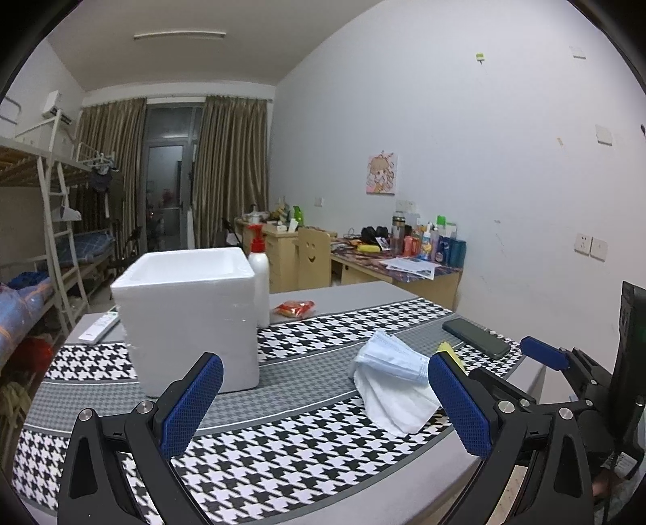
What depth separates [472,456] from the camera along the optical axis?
195mm

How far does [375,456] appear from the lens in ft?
0.701

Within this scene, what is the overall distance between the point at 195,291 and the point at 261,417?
0.166 m

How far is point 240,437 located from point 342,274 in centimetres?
104.3

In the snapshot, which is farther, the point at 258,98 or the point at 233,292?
the point at 258,98

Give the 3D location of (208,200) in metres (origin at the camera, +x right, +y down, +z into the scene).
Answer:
(-1.746, -1.216, 3.296)

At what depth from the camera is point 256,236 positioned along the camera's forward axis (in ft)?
1.459

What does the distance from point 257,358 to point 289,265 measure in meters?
1.745

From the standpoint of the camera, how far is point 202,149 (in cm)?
303.0

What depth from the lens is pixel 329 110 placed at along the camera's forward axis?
6.840 feet

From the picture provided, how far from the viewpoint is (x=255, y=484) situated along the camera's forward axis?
0.558 ft

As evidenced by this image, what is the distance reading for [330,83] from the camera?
79.11 inches

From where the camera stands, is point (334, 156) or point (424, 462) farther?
point (334, 156)

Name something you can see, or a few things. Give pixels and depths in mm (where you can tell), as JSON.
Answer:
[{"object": "foam box", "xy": [190, 315], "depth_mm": 243}, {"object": "masks", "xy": [392, 355], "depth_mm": 273}, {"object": "net", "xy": [448, 349]}, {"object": "white remote", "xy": [99, 327]}]

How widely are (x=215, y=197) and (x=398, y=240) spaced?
303.0 centimetres

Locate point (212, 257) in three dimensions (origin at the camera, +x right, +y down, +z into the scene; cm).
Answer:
(-18.6, -3.9, 38.4)

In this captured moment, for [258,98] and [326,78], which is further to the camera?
[258,98]

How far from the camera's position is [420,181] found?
4.516 ft
